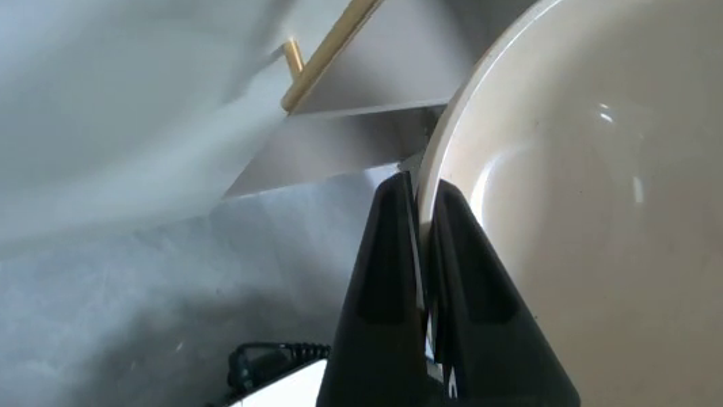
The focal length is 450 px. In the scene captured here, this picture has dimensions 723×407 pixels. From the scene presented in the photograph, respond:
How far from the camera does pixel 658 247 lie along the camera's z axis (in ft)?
0.504

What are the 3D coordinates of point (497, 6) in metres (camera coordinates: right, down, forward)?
(0.192, -0.279, 0.618)

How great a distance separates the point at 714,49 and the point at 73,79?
0.793 feet

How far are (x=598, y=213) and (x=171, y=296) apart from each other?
692 mm

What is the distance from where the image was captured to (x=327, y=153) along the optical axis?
31.03 inches

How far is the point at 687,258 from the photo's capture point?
0.494ft

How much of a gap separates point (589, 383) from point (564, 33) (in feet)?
0.375

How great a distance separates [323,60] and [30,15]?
123mm

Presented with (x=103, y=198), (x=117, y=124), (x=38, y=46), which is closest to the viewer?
(x=38, y=46)

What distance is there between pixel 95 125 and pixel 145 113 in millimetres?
26

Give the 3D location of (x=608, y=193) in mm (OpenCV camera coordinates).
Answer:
(90, -4, 156)

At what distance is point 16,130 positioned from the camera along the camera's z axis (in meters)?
0.225

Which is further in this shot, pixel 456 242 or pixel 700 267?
pixel 700 267

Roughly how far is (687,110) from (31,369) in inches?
30.21

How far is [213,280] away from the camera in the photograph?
0.748 meters

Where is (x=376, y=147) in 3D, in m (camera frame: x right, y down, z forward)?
(0.030, -0.107, 0.845)

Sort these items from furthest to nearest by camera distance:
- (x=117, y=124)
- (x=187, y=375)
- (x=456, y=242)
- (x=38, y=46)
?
(x=187, y=375)
(x=117, y=124)
(x=38, y=46)
(x=456, y=242)

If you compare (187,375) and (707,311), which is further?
(187,375)

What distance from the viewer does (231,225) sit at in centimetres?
78.0

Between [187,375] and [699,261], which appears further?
[187,375]

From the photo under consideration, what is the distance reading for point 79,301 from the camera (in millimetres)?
649

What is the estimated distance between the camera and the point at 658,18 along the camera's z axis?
12.4cm

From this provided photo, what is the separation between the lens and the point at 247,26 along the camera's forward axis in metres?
0.204
